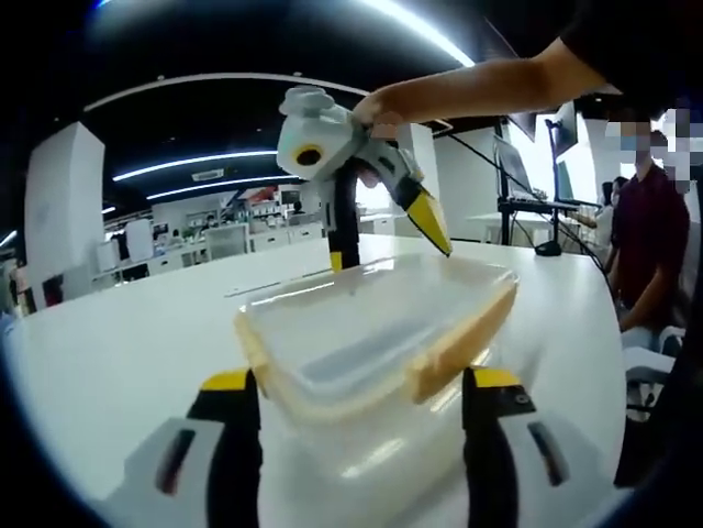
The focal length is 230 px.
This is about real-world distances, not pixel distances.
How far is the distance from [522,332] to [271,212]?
5.671m

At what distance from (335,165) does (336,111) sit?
0.198ft

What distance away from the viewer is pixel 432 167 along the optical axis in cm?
442.2

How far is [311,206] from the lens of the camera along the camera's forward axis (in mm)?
5692

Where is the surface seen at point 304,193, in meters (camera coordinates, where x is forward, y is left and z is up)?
(5.575, 1.299, 1.758)

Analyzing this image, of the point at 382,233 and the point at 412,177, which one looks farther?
the point at 382,233

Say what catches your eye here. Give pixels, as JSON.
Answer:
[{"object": "storage box", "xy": [374, 341]}, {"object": "white table", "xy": [121, 341]}]

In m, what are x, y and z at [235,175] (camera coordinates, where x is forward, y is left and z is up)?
(5.165, 3.159, 2.282)

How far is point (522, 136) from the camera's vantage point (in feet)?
10.695

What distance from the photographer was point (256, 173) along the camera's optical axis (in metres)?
5.361

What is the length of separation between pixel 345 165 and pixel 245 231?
2077 millimetres

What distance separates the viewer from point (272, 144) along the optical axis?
4294 mm

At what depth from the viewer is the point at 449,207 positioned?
199.37 inches

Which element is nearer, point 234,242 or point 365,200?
point 234,242

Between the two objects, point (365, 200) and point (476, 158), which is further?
point (365, 200)

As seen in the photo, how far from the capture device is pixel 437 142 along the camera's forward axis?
16.021 feet

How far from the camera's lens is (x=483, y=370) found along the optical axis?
94 millimetres

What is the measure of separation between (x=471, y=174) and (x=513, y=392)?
17.942 ft
